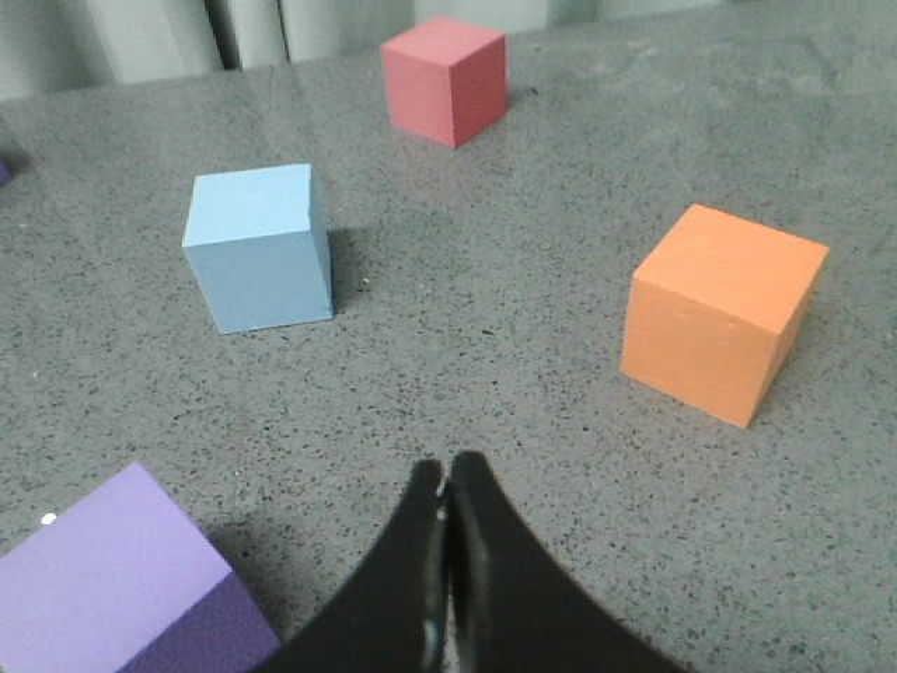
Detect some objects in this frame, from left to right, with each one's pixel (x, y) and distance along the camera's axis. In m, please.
- purple cube: [124, 581], 0.207 m
- light blue cube: [255, 243], 0.328 m
- red cube: [446, 80], 0.448 m
- orange cube: [718, 306], 0.268 m

